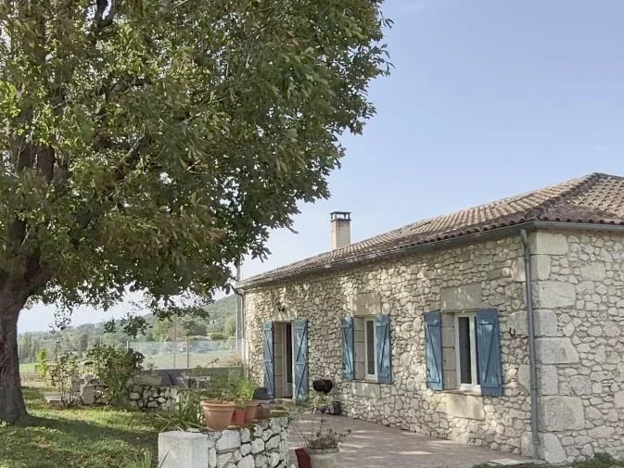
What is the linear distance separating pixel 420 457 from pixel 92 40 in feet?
22.4

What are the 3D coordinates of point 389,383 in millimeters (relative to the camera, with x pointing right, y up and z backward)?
(1344, -2688, -12984)

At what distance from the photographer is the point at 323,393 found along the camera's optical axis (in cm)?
1279

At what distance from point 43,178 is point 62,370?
849 cm

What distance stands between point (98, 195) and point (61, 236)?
0.71 metres

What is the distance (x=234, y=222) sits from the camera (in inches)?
385

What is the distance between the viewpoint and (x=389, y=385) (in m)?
13.0

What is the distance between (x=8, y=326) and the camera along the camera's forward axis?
9.68 meters

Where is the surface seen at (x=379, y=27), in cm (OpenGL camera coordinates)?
(89, 285, -990)

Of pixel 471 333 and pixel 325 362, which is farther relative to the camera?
pixel 325 362

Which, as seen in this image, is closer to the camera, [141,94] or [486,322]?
[141,94]

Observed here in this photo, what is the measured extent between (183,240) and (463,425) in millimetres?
5508

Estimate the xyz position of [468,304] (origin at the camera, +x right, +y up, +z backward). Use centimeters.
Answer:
(229, -105, -1088)

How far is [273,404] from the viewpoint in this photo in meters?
14.9

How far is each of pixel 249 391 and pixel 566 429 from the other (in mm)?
4899

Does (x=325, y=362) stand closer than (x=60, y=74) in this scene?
No

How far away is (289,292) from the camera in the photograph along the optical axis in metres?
17.1

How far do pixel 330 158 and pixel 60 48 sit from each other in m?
3.62

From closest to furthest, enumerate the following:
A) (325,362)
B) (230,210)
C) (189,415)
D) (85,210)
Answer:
(189,415) < (85,210) < (230,210) < (325,362)

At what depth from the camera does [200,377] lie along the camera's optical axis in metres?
16.1

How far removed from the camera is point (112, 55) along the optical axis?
27.3 feet

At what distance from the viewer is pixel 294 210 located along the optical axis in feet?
33.5

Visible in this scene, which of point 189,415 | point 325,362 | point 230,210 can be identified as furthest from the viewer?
point 325,362
